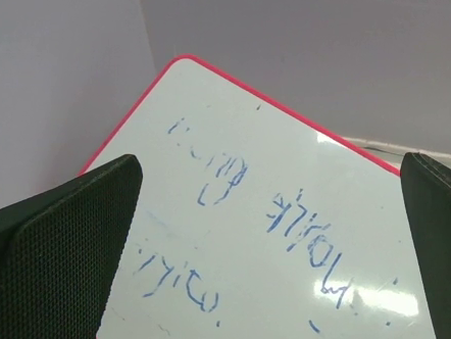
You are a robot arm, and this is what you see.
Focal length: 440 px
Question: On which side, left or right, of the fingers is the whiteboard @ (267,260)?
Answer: Left.

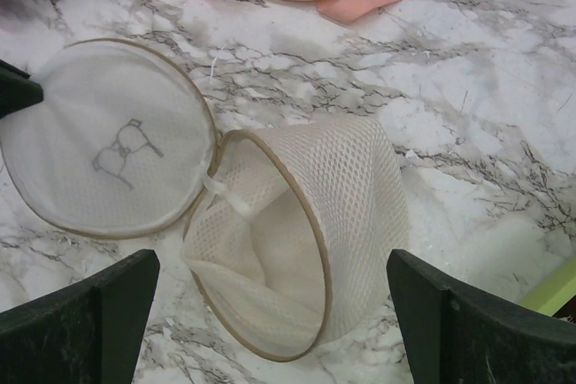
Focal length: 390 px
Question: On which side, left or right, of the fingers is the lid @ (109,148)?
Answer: Left.

